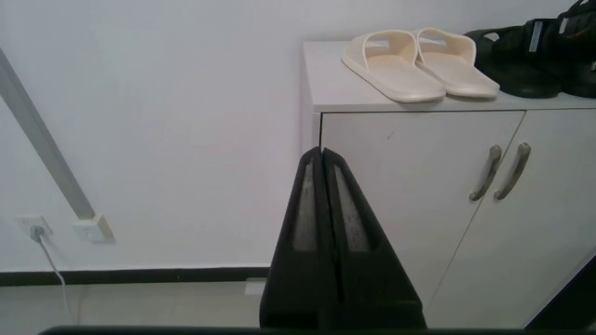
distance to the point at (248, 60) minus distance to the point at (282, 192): -16.4 cm
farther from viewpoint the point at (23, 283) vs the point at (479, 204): The point at (23, 283)
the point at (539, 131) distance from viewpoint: 34.3 cm
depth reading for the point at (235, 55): 52.6 cm
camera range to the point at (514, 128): 33.8 cm
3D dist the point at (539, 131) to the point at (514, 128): 3.3 cm
